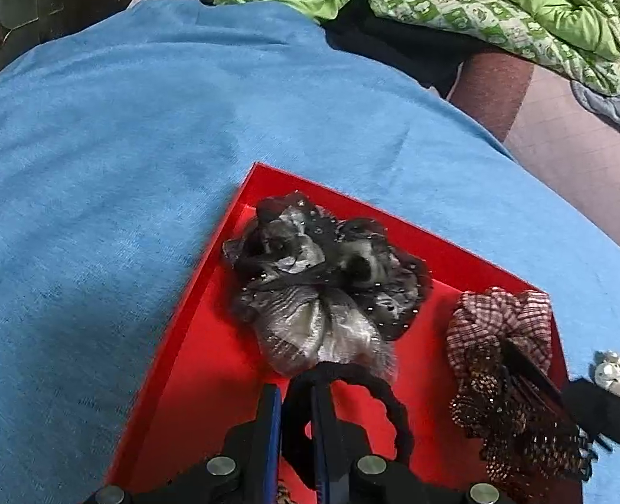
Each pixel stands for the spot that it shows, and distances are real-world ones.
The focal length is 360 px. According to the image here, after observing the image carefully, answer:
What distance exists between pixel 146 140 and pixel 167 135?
1.7 cm

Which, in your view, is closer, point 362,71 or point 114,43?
point 114,43

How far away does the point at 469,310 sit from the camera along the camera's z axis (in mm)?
204

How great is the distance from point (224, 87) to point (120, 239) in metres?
0.214

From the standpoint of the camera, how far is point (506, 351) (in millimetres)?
167

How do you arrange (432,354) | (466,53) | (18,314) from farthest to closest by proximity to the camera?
(466,53)
(432,354)
(18,314)

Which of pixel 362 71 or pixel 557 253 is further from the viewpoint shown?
pixel 362 71

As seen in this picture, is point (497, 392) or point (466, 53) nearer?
point (497, 392)

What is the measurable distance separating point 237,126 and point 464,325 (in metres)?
0.228

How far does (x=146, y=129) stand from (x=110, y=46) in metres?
0.200

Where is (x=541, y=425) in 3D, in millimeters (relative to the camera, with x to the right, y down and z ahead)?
(103, 71, 122)

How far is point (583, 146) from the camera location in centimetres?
47.0

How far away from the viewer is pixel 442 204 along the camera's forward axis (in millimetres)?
316

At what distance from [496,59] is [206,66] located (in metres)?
0.452

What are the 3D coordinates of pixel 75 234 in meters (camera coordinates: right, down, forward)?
(-0.134, -0.014, 0.178)

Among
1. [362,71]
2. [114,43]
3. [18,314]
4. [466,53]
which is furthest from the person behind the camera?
[466,53]

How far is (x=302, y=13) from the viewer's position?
0.480 metres

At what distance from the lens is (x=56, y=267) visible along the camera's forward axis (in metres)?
0.161

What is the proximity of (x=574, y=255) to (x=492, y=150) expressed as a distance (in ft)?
0.639

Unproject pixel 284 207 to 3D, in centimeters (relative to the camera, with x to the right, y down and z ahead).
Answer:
(-1.1, -2.0, 16.0)

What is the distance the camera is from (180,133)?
0.862 ft

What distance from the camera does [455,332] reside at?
0.655ft

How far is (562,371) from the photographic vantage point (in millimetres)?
189
